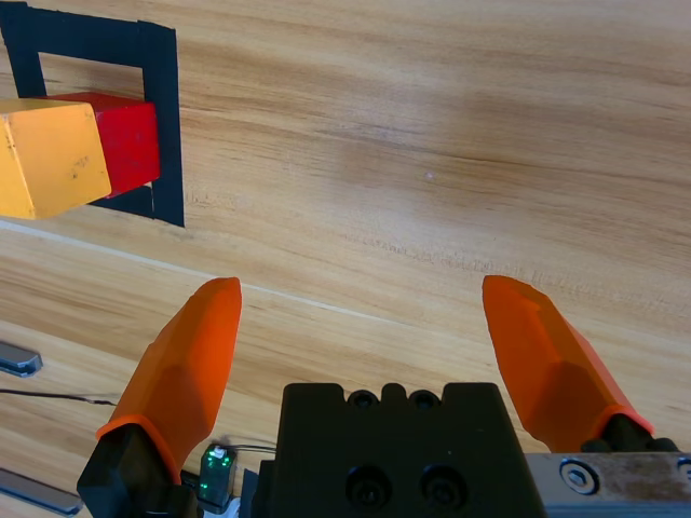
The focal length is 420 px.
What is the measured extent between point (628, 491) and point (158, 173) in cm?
23.7

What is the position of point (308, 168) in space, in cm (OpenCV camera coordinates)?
(-1.9, -5.0, 21.2)

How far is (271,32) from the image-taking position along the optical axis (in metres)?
0.187

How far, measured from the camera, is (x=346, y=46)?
0.182 m

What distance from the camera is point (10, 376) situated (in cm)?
36.1

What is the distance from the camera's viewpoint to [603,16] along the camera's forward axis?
156mm

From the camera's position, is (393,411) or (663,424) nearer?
(393,411)

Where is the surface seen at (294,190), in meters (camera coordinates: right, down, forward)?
(-0.026, -0.040, 0.219)

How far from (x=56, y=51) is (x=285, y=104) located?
127mm

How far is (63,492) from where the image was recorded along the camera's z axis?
16.84 inches

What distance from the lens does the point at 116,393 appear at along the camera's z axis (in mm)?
334

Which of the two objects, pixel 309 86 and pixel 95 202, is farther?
pixel 95 202

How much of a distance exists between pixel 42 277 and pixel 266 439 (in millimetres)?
198

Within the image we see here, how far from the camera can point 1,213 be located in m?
0.167

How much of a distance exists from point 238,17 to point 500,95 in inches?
4.74

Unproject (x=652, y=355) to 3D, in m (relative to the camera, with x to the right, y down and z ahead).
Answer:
(0.155, 0.044, 0.211)

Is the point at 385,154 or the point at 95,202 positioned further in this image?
the point at 95,202

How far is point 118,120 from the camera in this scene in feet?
0.634

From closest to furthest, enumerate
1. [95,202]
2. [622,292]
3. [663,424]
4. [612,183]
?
1. [612,183]
2. [622,292]
3. [663,424]
4. [95,202]

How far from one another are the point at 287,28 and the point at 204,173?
85 millimetres

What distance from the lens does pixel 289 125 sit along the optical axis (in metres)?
0.204

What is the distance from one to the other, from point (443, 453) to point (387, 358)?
0.607 ft

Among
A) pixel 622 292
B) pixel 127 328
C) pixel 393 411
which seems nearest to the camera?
pixel 393 411
